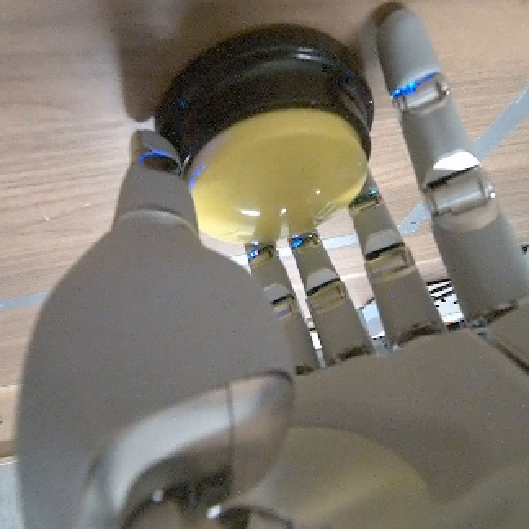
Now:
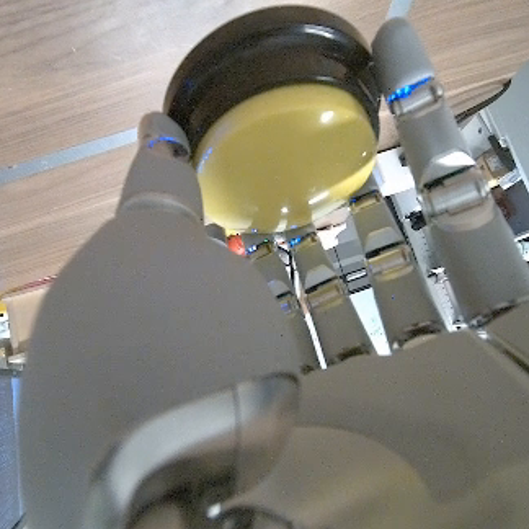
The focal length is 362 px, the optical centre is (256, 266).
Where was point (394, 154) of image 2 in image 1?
hidden
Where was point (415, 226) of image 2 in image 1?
hidden
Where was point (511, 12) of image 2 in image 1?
out of view
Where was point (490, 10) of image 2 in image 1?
[526, 199]
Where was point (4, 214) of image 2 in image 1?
out of view
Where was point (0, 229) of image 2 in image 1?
out of view
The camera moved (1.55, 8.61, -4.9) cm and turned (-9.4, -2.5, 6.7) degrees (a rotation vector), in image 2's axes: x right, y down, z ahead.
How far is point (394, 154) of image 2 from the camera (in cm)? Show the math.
In image 1: hidden, so can't triangulate
Depth by eye: about 53.5 cm
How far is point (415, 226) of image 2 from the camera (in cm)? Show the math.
In image 1: hidden, so can't triangulate
Depth by eye: about 218.7 cm
